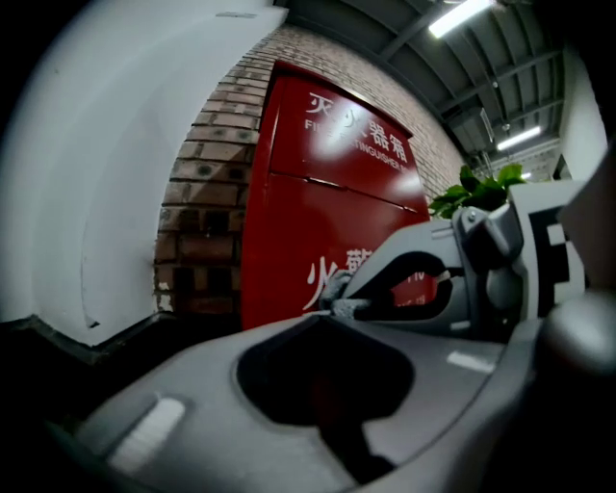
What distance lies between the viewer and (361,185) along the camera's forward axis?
0.580 ft

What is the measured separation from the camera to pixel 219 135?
0.283m

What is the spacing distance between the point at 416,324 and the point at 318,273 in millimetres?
90

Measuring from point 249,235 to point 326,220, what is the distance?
7.6cm

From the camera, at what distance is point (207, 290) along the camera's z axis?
9.74 inches

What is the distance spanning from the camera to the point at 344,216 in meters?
0.158

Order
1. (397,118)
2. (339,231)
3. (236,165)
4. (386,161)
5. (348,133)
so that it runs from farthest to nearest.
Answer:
(397,118)
(236,165)
(386,161)
(348,133)
(339,231)

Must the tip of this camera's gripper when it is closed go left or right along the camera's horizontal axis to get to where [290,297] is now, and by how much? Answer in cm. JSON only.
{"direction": "left", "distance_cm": 2.9}

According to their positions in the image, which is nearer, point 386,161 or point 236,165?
point 386,161

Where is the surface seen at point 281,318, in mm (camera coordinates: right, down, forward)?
(-28, 64, 116)

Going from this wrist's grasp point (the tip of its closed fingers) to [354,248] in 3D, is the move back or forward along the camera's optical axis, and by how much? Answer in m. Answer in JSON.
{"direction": "forward", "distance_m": 0.049}

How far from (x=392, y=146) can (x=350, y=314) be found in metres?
0.303

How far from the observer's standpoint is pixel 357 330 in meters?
0.071

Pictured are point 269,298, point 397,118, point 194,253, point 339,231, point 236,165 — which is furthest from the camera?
point 397,118

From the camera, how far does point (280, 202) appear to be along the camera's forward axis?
0.129m

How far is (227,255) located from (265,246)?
0.682 ft

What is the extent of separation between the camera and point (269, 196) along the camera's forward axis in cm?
12.5

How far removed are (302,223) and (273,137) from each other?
103 mm

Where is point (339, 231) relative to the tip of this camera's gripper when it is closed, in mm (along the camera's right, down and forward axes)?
(18, -67, 43)

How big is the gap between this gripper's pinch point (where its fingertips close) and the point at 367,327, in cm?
4.1

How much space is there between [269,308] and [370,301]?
86mm

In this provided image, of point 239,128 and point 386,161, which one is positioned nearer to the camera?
point 386,161

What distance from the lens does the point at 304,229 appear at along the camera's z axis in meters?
0.136

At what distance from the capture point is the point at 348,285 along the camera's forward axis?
4.78 inches

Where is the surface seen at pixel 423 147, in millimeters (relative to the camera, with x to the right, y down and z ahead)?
(803, -716, 807)

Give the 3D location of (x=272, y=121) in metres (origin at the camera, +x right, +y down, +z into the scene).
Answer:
(-0.048, -0.143, 0.136)
